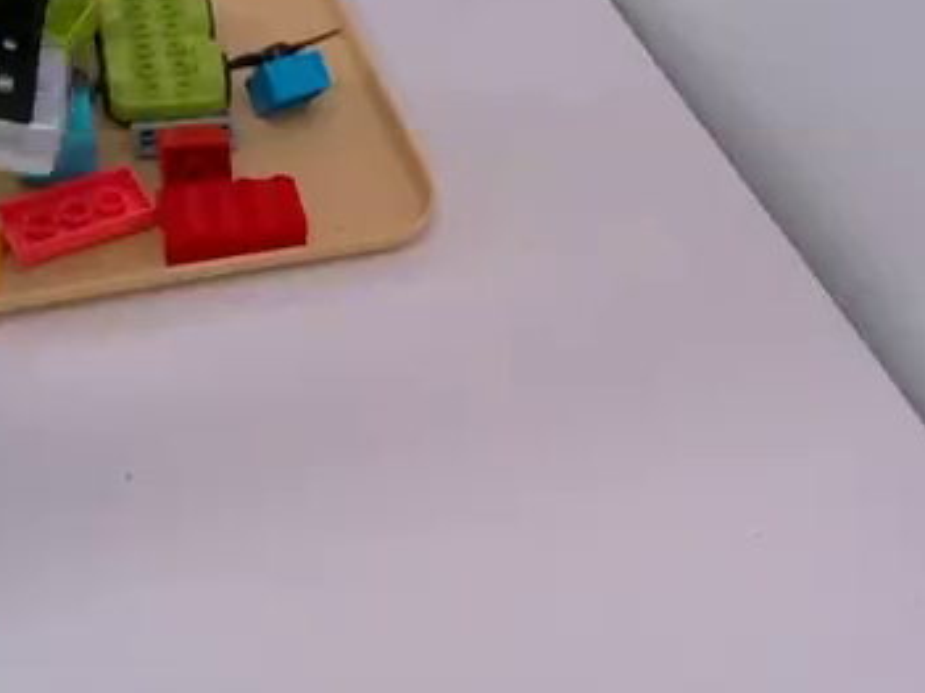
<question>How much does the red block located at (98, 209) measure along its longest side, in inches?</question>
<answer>2.5</answer>
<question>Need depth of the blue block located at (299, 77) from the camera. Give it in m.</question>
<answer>0.508</answer>
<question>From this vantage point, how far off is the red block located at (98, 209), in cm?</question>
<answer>46.0</answer>
